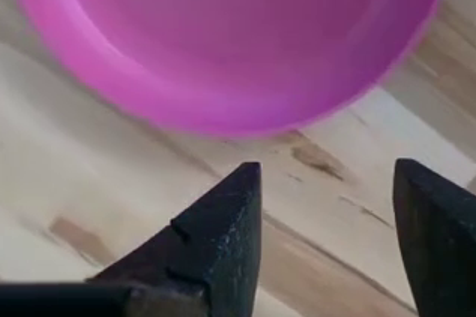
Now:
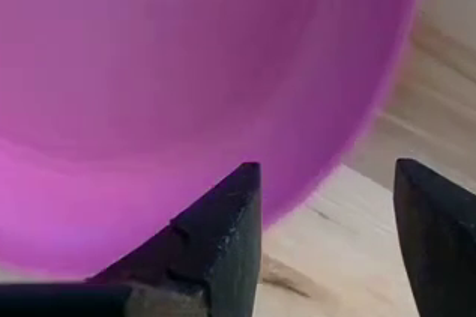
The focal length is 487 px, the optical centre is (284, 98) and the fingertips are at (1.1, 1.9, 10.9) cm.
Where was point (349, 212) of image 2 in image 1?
[378, 120]
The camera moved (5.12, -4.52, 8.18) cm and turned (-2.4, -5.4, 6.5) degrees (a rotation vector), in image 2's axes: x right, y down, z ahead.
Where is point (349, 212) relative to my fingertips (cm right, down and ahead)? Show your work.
Match in image 1: (378, 120)
Lens distortion: small
Without the rotation = (378, 120) rotated by (2.4, 5.4, -6.5) degrees = (427, 86)
Parallax in y = 86 - 212 = -126 px
Pixels from centre = 86 - 98 = -12 px
Depth = (focal length × move down - pixels from centre × move ahead) / parallax = (487 × (-4.52) - (-12) × 8.18) / (-126) = (-2201.24 - (-98.16)) / (-126) = -2103.08 / (-126) = 16.7 cm
Right of the camera = (x - centre x) × depth / focal length = (349 - 284) × 16.7 / 487 = 2.2 cm
Down from the camera = (y - centre y) × depth / focal length = (212 - 98) × 16.7 / 487 = 3.9 cm
Offset = (right, down, depth) - fingertips = (2.2, 3.9, 16.7) - (1.1, 1.9, 10.9) = (1.1, 2.0, 5.8) cm
Between the fingers? no
